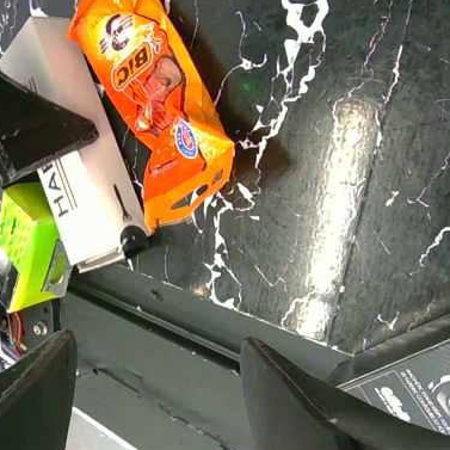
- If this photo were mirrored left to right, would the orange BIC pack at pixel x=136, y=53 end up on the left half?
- no
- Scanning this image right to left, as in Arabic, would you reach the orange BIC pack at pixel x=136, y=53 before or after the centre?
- after
